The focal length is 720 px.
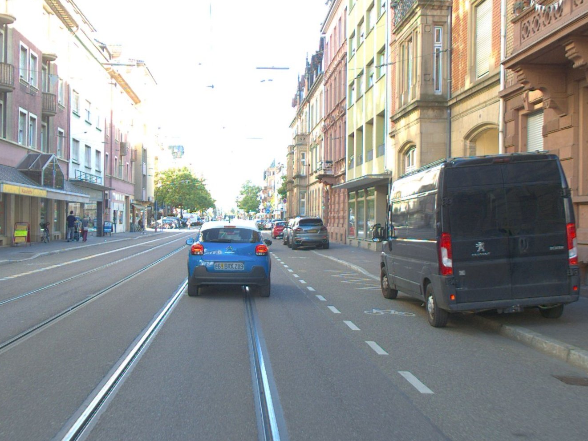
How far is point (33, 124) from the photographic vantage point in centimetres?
3880

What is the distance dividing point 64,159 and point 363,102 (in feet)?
64.8

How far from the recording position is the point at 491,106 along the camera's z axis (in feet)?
66.1

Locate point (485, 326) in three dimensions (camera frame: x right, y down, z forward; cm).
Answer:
(307, 163, 1177)

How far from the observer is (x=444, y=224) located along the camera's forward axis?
35.1 feet

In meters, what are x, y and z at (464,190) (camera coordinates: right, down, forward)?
(2.50, -0.42, 10.67)

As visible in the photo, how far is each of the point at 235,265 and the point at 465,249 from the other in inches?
189

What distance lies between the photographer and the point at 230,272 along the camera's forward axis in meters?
13.7

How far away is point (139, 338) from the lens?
9.27 meters

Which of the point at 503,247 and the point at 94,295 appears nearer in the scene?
the point at 503,247

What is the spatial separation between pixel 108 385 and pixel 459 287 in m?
5.73

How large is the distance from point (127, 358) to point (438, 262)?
5153mm

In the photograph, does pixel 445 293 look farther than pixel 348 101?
No

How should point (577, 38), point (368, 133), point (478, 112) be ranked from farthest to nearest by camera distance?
1. point (368, 133)
2. point (478, 112)
3. point (577, 38)

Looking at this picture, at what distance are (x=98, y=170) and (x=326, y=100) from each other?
18986mm

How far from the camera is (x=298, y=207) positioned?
68753mm

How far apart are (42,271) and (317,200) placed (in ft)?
141

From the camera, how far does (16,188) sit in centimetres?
3009

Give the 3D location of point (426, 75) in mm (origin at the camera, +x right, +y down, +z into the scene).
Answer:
(4300, -4498, 23735)

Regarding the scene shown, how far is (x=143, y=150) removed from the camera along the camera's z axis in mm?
77762

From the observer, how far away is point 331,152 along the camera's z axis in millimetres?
53319

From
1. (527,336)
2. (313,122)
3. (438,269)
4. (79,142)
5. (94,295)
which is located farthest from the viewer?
(313,122)

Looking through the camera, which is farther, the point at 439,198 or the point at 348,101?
the point at 348,101
